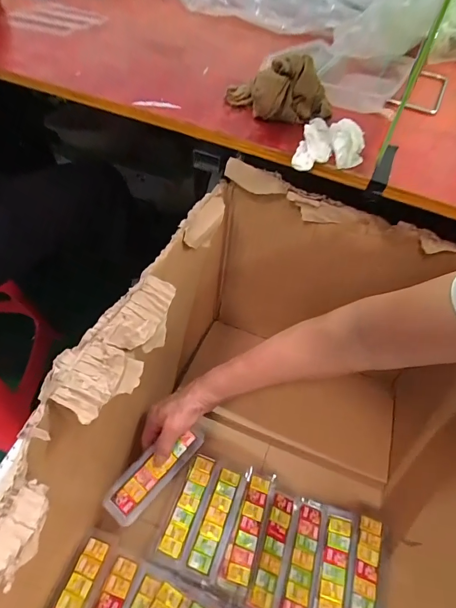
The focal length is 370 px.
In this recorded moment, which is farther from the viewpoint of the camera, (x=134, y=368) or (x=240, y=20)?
(x=240, y=20)

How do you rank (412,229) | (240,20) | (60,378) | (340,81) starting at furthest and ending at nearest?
(240,20), (340,81), (412,229), (60,378)

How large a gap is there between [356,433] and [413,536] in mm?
157

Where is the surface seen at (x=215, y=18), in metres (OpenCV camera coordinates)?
(-0.025, -0.541, 0.702)

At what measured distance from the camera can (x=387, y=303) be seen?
361 millimetres

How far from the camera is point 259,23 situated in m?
0.68

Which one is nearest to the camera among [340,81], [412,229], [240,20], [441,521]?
[441,521]

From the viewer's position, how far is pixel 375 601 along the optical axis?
1.402 ft

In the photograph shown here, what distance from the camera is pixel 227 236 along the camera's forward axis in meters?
0.53

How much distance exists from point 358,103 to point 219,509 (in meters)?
0.56

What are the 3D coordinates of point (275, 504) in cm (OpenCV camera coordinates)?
(6.2, 26.2, 48.3)

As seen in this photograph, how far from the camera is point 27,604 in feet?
1.28

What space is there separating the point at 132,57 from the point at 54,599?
0.74 meters

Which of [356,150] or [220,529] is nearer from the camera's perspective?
[356,150]

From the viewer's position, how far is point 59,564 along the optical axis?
0.42 m

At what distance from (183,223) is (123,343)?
0.16 metres

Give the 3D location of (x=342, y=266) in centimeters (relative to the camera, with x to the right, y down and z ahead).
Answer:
(15.5, -5.1, 50.5)

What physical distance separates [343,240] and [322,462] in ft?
1.08

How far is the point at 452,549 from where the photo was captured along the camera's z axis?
1.161 feet

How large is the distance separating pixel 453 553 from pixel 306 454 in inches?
9.19

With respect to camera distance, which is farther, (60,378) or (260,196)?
(260,196)

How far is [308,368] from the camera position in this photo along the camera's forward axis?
405 mm

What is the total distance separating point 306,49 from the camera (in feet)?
1.78
